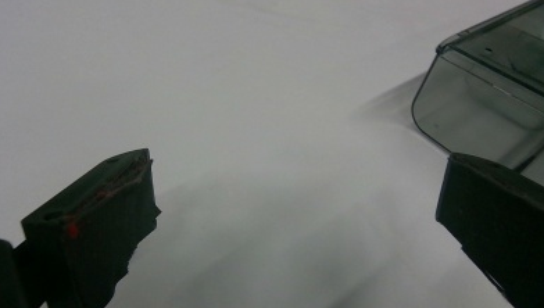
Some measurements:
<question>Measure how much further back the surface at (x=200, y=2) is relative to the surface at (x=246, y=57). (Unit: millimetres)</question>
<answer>About 52 millimeters.</answer>
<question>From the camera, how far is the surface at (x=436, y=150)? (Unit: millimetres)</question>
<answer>About 169 millimeters.</answer>
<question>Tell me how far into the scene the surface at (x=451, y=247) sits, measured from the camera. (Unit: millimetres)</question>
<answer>About 132 millimeters.</answer>
